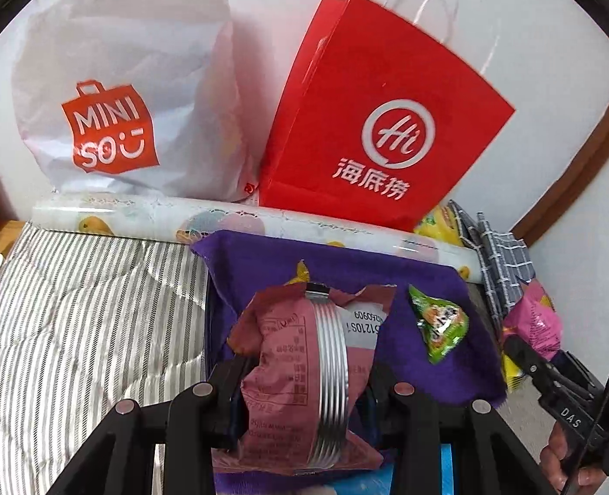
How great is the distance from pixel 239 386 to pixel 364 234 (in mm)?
243

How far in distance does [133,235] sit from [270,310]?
200mm

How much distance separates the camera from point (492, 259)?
36.5 cm

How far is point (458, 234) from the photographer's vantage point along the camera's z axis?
439 millimetres

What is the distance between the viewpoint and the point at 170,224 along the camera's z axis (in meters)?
0.217

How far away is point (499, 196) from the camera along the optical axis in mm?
485

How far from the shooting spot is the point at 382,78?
0.207m

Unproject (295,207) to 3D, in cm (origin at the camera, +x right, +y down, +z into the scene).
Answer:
(-1.1, -4.8, 31.6)

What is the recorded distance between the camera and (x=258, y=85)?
287 millimetres

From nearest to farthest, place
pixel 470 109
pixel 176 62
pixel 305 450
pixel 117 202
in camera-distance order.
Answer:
pixel 305 450
pixel 176 62
pixel 117 202
pixel 470 109

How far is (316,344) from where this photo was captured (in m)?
0.073

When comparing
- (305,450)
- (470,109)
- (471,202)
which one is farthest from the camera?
(471,202)

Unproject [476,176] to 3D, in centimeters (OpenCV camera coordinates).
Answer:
(33.9, -14.9, 43.7)

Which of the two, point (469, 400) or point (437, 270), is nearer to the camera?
point (469, 400)

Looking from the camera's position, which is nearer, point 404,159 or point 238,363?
point 238,363

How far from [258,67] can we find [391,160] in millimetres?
195

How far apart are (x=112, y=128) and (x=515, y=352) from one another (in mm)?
379

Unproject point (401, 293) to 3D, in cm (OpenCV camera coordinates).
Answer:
(11.7, 5.4, 30.4)

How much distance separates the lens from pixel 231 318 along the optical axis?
7.84 inches

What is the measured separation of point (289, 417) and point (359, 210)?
0.951 ft

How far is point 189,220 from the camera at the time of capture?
8.73 inches

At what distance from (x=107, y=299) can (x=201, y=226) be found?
108 mm

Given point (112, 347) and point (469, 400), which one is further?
point (469, 400)
